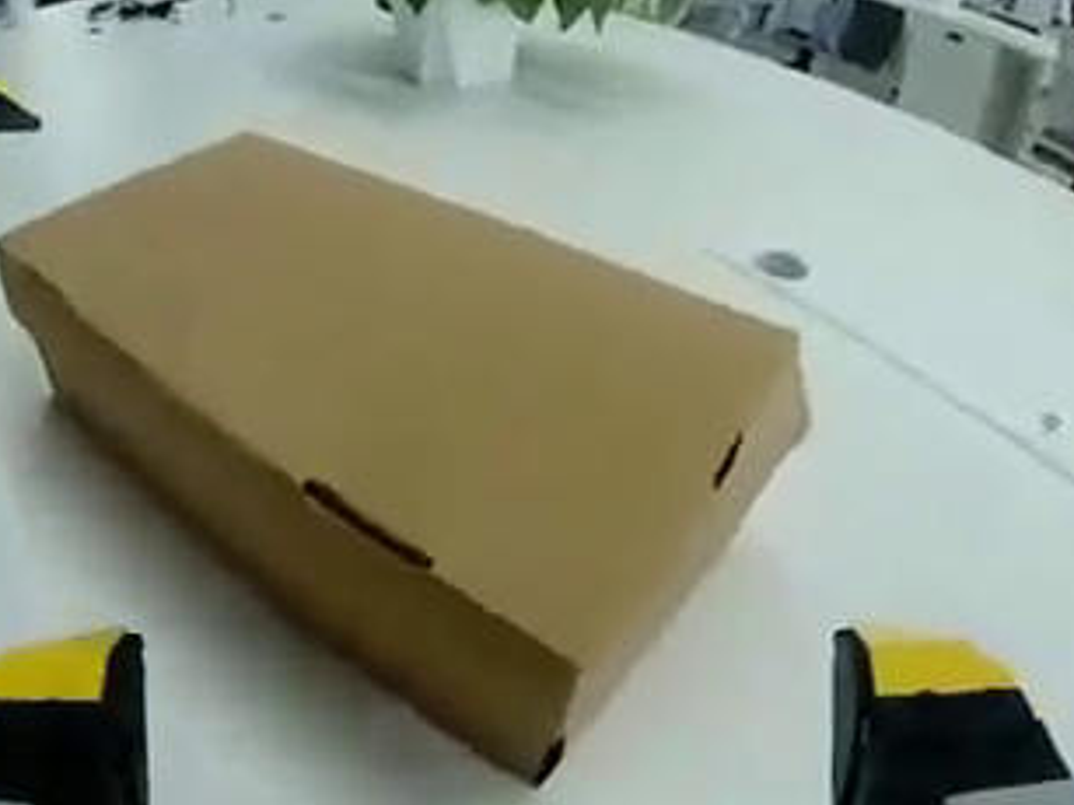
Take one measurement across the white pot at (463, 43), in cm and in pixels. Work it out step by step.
Physical size: about 12.9 cm
Opposite edges: (401, 41), (519, 23)
Size in pixels = sqrt((519 - 401)^2 + (41 - 23)^2) = 119 px
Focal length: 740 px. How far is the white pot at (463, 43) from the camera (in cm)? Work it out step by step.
Depth = focal length * physical size / size in pixels = 740 * 12.9 / 119 = 80.2 cm
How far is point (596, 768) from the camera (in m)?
0.20
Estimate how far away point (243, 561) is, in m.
0.24
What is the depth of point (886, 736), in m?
0.07
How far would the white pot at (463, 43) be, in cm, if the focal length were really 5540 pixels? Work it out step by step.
Depth = focal length * physical size / size in pixels = 5540 * 12.9 / 119 = 600.6 cm
